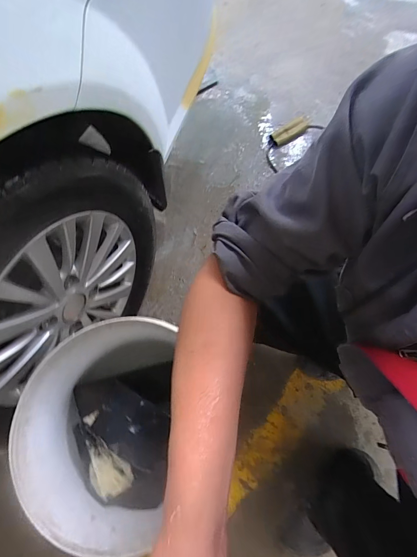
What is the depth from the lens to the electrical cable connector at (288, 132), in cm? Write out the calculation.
Edges: (268, 143), (308, 120)
True span across the view ≈ 16.5 cm
Span in pixels = √((308 − 268)² + (143 − 120)²) = 46 px
Focal length ≈ 300 px
Distance = focal length × true span / span in pixels = 300 × 16.5 / 46 = 107.6 cm
